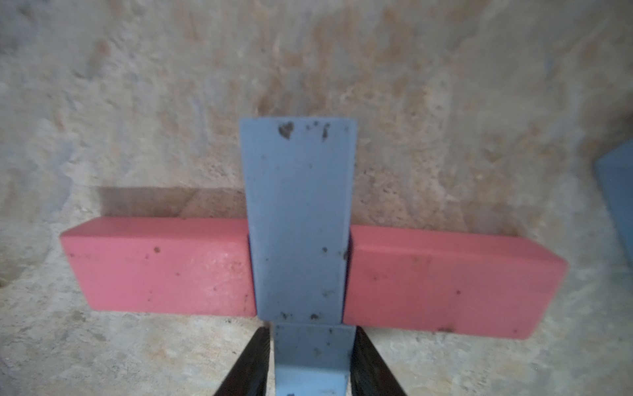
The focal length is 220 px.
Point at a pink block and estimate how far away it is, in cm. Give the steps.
Position in the image: (432, 281)
Edge pixels: (452, 332), (460, 233)
Apparent size = √((460 - 452)² + (332 - 233)²) = 99 px
Physical size ≈ 3.0 cm
Depth = focal length × physical size / apparent size = 220 × 3.0 / 99 = 6.7 cm
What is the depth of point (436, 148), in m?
0.067
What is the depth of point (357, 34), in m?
0.058
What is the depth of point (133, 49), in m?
0.062
